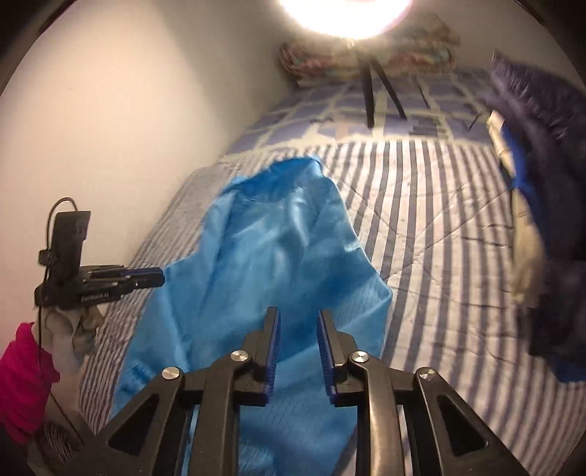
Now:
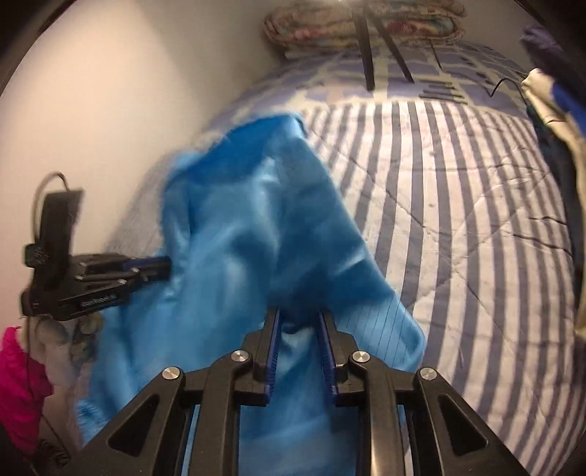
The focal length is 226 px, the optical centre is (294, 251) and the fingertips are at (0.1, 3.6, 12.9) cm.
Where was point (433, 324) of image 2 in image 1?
[399, 289]
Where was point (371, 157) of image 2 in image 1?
[366, 187]
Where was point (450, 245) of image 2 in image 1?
[413, 244]
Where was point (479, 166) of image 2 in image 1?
[442, 191]
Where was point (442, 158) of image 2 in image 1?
[416, 187]
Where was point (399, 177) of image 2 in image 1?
[384, 201]
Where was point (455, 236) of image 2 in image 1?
[417, 238]
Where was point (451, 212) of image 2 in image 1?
[416, 224]
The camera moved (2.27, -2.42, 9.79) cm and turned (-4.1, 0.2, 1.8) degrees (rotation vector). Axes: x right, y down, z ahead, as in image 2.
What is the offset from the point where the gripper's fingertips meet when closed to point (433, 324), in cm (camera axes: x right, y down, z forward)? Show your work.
In image 1: (399, 289)
Lens distortion: too large to triangulate
Estimated depth ≈ 11.3 cm
Right of the camera ≈ 8.4 cm
Down from the camera ≈ 4.4 cm
Offset = (right, down, depth) - fingertips = (8.4, 4.4, 11.3) - (0.1, 3.6, 12.9) = (8.3, 0.8, -1.6) cm
Is that point where the fingertips would close? no
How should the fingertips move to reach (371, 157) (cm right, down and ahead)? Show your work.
In image 1: (366, 187)
Lens distortion: too large to triangulate
Estimated depth ≈ 20.4 cm
Right of the camera ≈ 7.8 cm
Down from the camera ≈ -9.5 cm
Offset = (right, down, depth) - fingertips = (7.8, -9.5, 20.4) - (0.1, 3.6, 12.9) = (7.7, -13.1, 7.5) cm
Is that point where the fingertips would close? no
